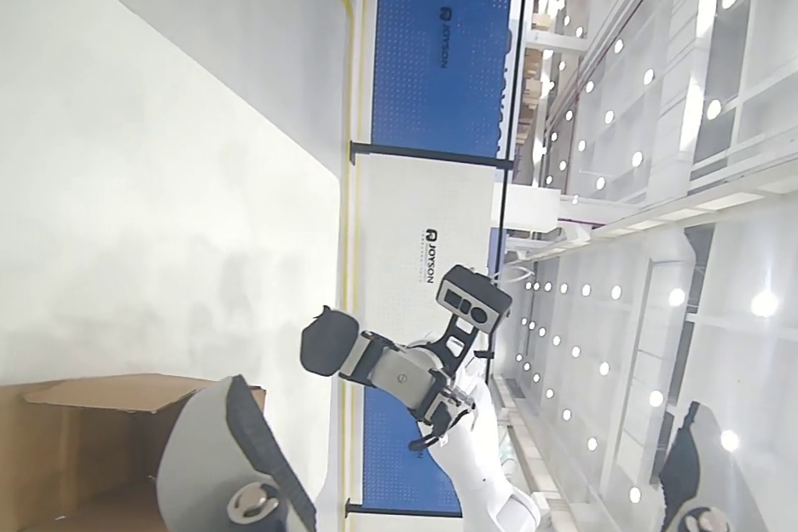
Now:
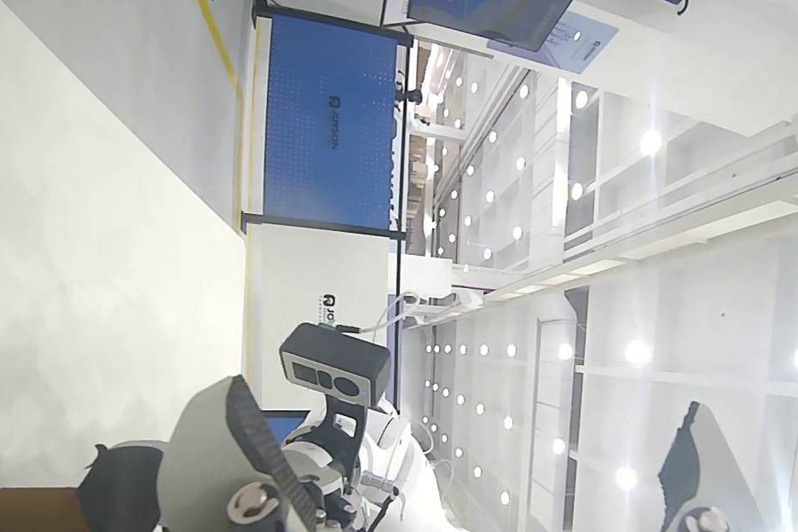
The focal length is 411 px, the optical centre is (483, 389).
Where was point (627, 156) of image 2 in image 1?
[781, 67]
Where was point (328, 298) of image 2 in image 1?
[431, 233]
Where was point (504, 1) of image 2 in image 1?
out of view
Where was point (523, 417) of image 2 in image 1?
[621, 364]
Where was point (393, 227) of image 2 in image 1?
[501, 154]
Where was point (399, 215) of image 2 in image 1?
[508, 140]
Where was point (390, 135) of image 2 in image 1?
[503, 50]
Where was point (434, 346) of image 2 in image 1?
[534, 283]
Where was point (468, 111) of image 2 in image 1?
[592, 16]
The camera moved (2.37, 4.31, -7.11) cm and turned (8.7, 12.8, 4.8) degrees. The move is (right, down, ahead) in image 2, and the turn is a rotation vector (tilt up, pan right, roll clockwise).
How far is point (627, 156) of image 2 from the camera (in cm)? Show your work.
Same point in image 1: (781, 67)
Lens distortion: too large to triangulate
Depth by eye ≈ 483.5 cm
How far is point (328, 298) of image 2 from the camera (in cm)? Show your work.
Same point in image 1: (431, 233)
Lens distortion: small
Corrected for the turn = (431, 233) rotated by (-8.7, -12.8, -4.8) degrees = (327, 303)
Parallax in y = 303 - 298 = 5 px, too small to triangulate
Depth by eye ≈ 309.0 cm
